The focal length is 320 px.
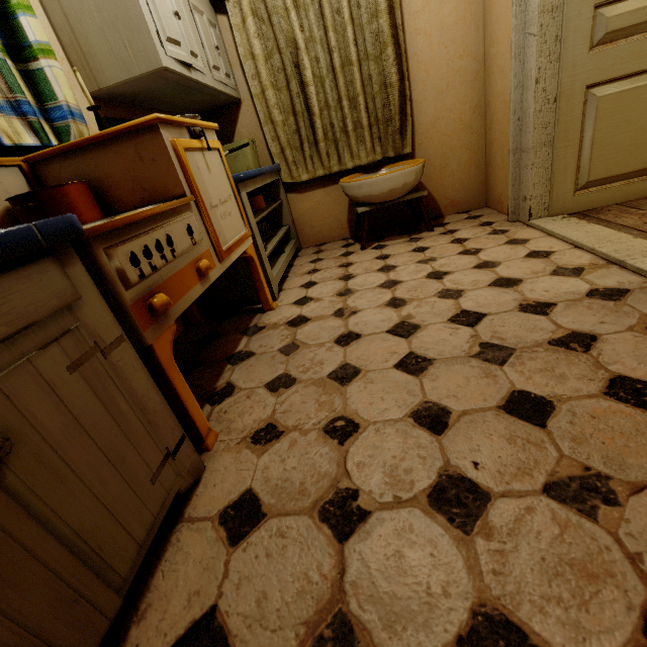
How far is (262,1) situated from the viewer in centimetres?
243

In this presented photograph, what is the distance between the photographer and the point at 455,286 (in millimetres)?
1758

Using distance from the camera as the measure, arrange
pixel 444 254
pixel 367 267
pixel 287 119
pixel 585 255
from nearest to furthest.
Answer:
1. pixel 585 255
2. pixel 444 254
3. pixel 367 267
4. pixel 287 119

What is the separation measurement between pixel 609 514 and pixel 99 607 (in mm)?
1035

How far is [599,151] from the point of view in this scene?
2.05 meters

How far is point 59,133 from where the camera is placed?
56.4 inches

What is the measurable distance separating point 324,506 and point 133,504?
455 millimetres

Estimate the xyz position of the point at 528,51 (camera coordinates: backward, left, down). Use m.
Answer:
(-1.94, -1.23, -1.63)

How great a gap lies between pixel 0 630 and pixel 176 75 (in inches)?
88.4

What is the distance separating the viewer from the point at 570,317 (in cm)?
128

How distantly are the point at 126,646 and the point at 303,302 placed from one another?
1.64m

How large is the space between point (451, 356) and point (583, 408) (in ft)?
1.41

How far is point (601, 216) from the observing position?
6.97 feet

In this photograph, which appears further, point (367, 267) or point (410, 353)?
point (367, 267)

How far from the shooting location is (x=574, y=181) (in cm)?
214

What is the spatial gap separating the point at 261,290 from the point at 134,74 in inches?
49.6

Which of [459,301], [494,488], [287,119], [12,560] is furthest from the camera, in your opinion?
[287,119]

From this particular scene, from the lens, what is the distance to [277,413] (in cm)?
120

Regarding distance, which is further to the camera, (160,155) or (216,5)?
(216,5)

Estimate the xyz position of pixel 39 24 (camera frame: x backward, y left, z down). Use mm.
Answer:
(-1381, 1210, -1275)

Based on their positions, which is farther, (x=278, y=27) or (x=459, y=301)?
(x=278, y=27)

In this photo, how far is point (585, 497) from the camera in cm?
72

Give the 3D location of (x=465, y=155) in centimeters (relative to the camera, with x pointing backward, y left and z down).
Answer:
(-286, -126, -149)
